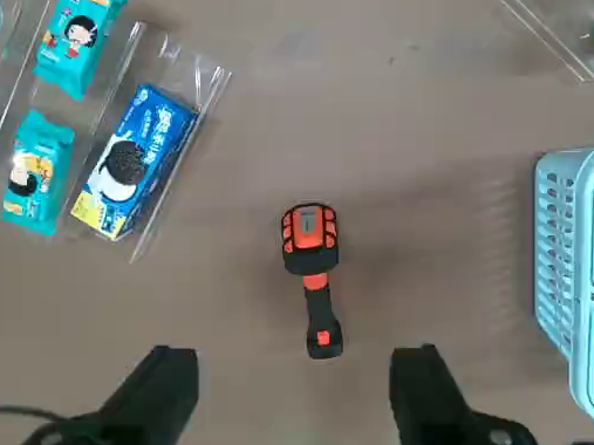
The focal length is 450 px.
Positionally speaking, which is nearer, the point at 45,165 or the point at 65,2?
the point at 65,2

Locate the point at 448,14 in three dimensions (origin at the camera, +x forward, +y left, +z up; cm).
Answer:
(54.6, -18.9, 26.0)

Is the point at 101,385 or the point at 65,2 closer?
the point at 65,2

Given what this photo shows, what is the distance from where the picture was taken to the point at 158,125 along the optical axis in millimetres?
516

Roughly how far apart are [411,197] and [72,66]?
424 millimetres

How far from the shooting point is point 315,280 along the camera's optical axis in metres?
0.578

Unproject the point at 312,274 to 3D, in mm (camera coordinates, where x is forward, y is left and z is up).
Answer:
(564, -20, -64)

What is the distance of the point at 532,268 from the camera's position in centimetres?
61.9

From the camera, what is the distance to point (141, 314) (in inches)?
26.24

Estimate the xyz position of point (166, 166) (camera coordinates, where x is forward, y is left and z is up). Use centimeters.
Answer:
(56.9, 16.0, 6.9)

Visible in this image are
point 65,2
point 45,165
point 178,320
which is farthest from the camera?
point 178,320

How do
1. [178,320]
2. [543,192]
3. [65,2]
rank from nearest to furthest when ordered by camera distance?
[65,2]
[543,192]
[178,320]

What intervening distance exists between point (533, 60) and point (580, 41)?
6.2 cm

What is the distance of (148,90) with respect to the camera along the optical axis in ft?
1.671

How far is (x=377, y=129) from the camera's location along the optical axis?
585 mm

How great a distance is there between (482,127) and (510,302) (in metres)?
0.255

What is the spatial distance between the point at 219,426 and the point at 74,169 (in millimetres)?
431

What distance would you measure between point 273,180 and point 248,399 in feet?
1.103

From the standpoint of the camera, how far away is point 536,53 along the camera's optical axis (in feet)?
1.806

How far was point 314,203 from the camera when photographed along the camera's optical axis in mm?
606

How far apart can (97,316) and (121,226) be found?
0.197 m

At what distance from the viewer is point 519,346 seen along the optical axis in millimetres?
649

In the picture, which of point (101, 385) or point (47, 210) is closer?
point (47, 210)
